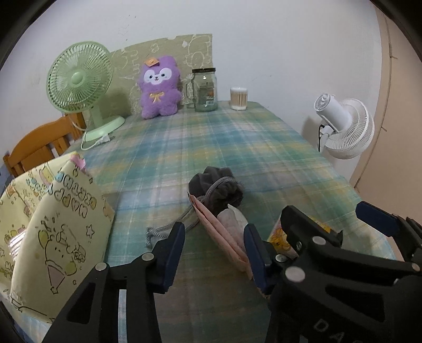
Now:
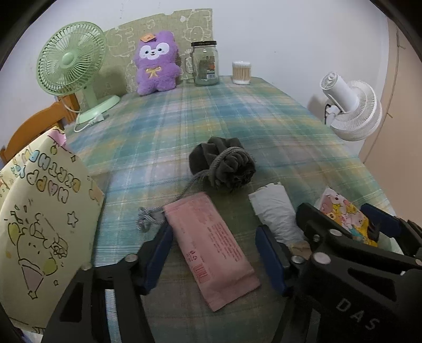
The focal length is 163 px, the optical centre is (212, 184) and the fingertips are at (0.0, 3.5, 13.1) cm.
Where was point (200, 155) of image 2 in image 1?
[198, 183]
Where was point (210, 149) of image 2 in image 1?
[205, 178]
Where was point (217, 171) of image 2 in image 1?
[211, 198]
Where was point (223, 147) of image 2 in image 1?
[217, 177]
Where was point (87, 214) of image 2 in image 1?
[101, 228]
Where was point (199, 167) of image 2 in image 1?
[197, 193]
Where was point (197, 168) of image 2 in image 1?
[196, 193]
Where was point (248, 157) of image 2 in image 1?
[237, 185]
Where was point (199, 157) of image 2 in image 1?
[197, 185]
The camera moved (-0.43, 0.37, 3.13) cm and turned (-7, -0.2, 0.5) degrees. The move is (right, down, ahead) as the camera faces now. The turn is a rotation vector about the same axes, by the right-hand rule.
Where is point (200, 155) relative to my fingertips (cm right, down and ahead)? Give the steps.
In image 1: (198, 183)
Lens distortion: small
Corrected for the turn = (198, 183) rotated by (7, 0.2, -0.5) degrees = (198, 163)
Parallax in y = 163 - 155 = 8 px, too small to triangulate
Estimated depth ≈ 14.5 cm
Right of the camera = (x - centre x) * depth / focal length = (200 - 212) * 14.5 / 163 = -1.1 cm
Down from the camera = (y - centre y) * depth / focal length = (155 - 184) * 14.5 / 163 = -2.6 cm
From the fingertips = (right, down, depth) - fingertips = (-1.1, -2.6, 14.5) - (0.0, 3.5, 13.1) = (-1.1, -6.1, 1.4) cm
Is that point where the fingertips would close? no
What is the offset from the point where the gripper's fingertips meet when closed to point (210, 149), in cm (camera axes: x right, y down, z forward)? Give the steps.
In image 1: (205, 178)
Lens distortion: small
Corrected for the turn = (205, 178) rotated by (7, 0.2, -0.5) degrees = (205, 158)
Parallax in y = 158 - 149 = 9 px, too small to triangulate
Estimated depth ≈ 14.4 cm
Right of the camera = (x - centre x) * depth / focal length = (210 - 212) * 14.4 / 163 = -0.2 cm
Down from the camera = (y - centre y) * depth / focal length = (149 - 184) * 14.4 / 163 = -3.1 cm
From the fingertips = (right, down, depth) - fingertips = (-0.2, -3.1, 14.4) - (0.0, 3.5, 13.1) = (-0.2, -6.6, 1.3) cm
Is that point where the fingertips would close? no
